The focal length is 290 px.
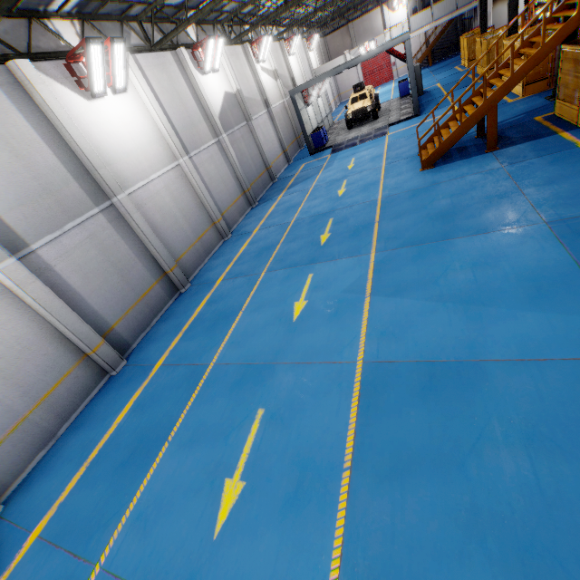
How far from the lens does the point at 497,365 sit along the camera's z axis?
4.76 metres

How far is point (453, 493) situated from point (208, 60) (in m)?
19.1

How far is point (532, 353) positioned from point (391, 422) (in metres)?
2.53

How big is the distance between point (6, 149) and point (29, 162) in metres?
0.48

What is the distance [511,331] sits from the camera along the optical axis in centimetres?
513

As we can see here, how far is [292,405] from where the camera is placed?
5676 millimetres

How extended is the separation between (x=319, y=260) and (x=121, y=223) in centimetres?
690

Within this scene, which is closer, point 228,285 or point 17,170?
point 17,170

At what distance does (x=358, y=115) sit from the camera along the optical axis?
73.6 feet

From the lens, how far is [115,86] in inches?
397

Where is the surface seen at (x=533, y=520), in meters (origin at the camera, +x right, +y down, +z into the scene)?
(2.75, 2.61, 3.28)

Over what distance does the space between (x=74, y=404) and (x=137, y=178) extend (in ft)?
25.7

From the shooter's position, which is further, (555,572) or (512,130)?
(512,130)

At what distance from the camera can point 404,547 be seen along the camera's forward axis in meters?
3.51

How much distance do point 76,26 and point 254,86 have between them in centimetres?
1248

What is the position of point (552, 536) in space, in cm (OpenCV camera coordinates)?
(283, 267, 313)

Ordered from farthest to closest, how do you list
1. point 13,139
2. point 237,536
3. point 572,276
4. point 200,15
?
point 200,15, point 13,139, point 572,276, point 237,536

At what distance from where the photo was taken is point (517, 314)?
533cm

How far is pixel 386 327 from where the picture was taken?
20.6 ft

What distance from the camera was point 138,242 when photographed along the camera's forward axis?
34.3ft

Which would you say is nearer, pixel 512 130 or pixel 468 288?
pixel 468 288

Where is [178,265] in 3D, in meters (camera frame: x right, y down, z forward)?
(-4.62, -1.03, 11.96)

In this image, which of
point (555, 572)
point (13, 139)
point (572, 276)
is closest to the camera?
point (555, 572)
